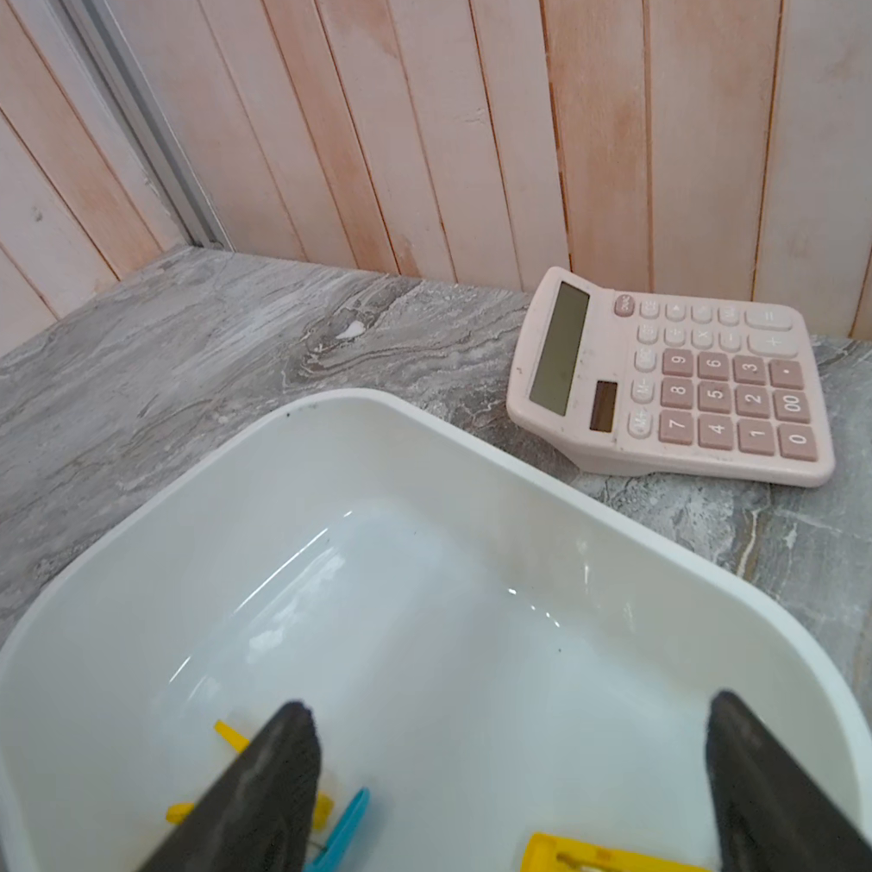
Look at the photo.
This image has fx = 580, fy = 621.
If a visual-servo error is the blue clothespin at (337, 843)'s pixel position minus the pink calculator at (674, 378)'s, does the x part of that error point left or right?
left

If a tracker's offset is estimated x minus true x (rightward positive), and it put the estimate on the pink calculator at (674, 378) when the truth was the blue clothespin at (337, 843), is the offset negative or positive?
positive

